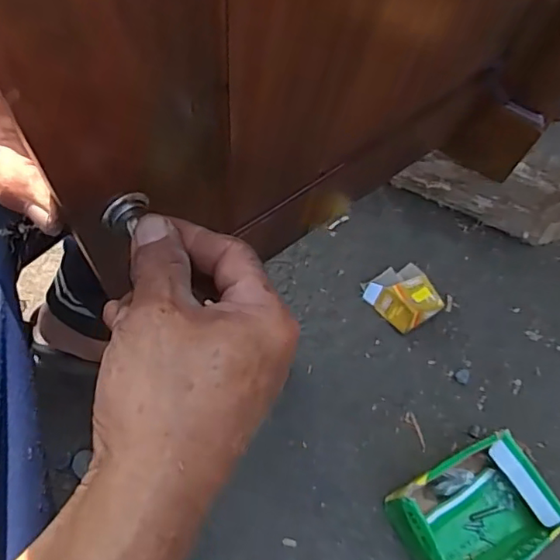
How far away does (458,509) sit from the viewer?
56.5 centimetres

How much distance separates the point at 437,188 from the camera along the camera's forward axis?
69.4 centimetres

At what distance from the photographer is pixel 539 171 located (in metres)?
0.626

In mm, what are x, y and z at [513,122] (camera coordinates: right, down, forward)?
(220, -148, 542)

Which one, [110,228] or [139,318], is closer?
[139,318]

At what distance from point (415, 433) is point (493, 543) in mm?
122

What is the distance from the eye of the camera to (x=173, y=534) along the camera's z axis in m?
0.177

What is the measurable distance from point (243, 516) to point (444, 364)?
0.277 meters

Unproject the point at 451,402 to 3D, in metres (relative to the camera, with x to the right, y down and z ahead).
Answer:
(0.187, 0.135, 0.619)

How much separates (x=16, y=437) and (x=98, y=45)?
7.82 inches

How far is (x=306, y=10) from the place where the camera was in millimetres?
259

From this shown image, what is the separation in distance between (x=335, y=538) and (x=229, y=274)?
413 mm

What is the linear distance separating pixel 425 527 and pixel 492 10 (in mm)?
419

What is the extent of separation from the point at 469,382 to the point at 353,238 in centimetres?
21.9

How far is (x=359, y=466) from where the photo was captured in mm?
577

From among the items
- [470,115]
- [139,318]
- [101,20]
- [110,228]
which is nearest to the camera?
[101,20]

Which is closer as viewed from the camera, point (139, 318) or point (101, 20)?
point (101, 20)

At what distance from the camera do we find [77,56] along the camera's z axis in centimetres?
16.9

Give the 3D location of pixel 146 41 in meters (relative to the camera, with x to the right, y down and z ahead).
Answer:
(-0.045, -0.080, 0.185)

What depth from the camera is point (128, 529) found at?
6.68 inches

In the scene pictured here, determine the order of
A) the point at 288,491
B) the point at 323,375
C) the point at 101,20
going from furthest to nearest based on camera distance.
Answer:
the point at 323,375
the point at 288,491
the point at 101,20

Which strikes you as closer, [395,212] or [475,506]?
[475,506]

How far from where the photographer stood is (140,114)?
0.213m
